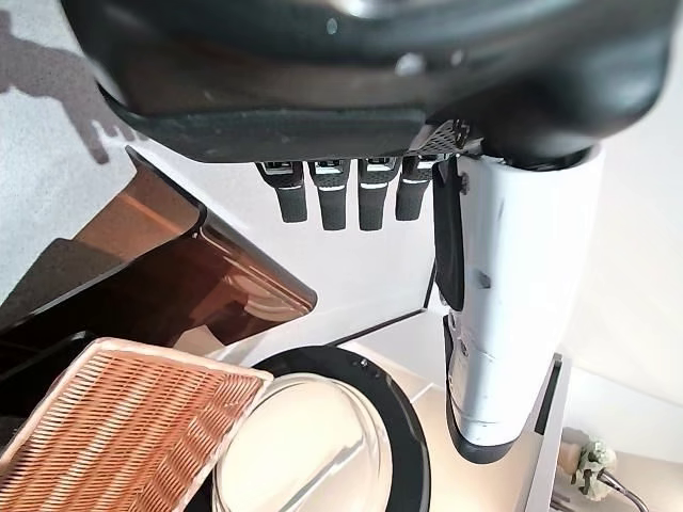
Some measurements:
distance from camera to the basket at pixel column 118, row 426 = 16.3 in
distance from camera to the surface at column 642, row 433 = 50.2 in
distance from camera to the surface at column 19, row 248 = 21.0 in
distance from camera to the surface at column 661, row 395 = 51.2 in
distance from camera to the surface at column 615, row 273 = 45.8 in
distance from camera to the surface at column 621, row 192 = 40.4 in
